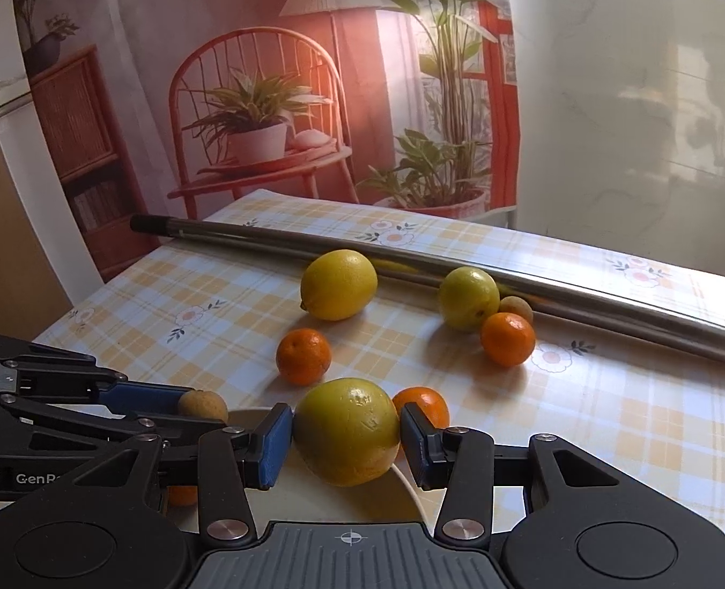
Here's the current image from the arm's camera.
What's the camera's distance to pixel (316, 429)? Answer: ~0.130 m
hey which is further back, the small brown fruit at (518, 308) or the yellow-green fruit at (347, 429) Answer: The small brown fruit
Quick one: depth of pixel (555, 463)? Answer: ~0.073 m
Depth estimate for pixel (396, 235), please. Answer: ~0.448 m
Give me the depth of pixel (404, 244). Answer: ~0.426 m
By how much does the camera's distance to pixel (160, 172) exceed its distance to pixel (234, 395)? Answer: ~0.585 m
